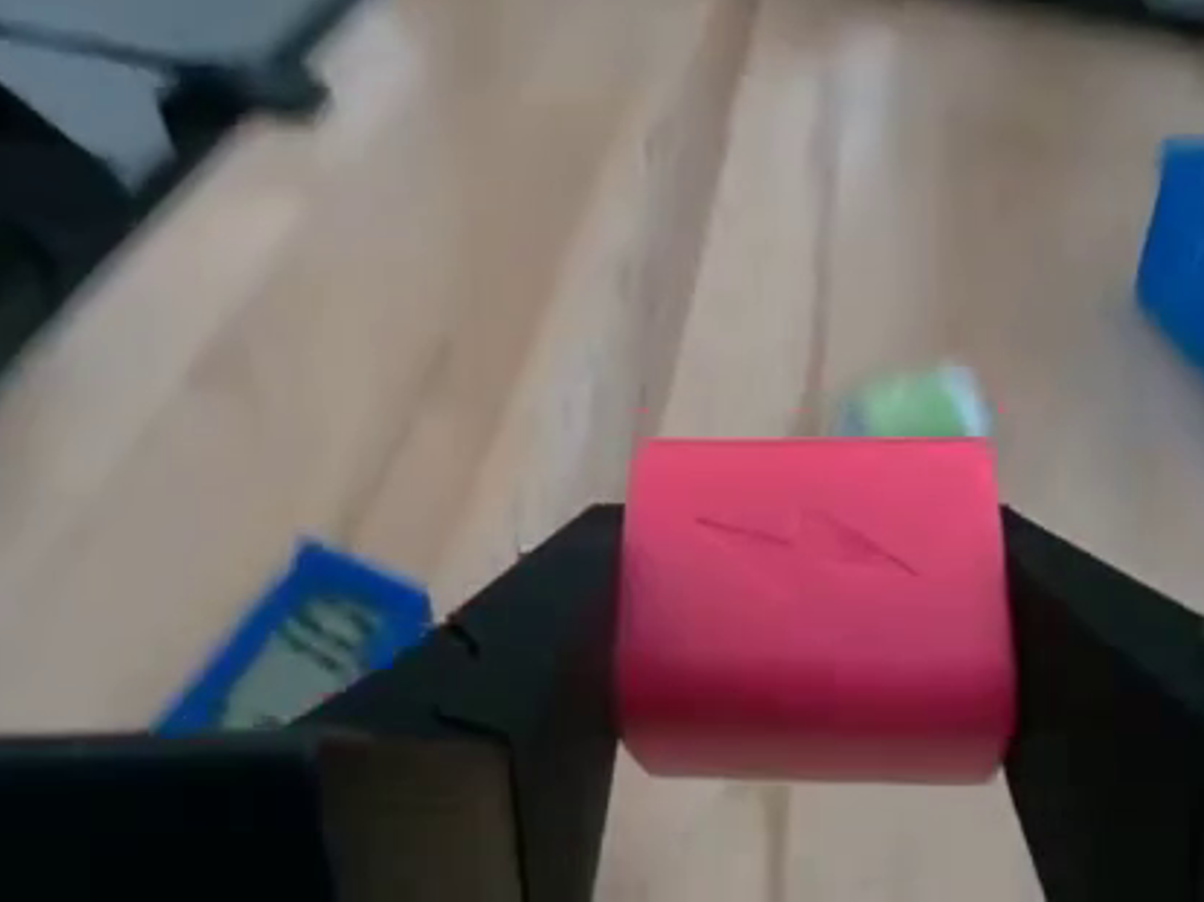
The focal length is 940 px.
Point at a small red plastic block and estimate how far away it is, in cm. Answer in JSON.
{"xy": [815, 624], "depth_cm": 8.8}
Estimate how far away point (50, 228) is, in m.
0.31
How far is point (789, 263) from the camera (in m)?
0.35
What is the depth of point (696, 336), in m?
0.31
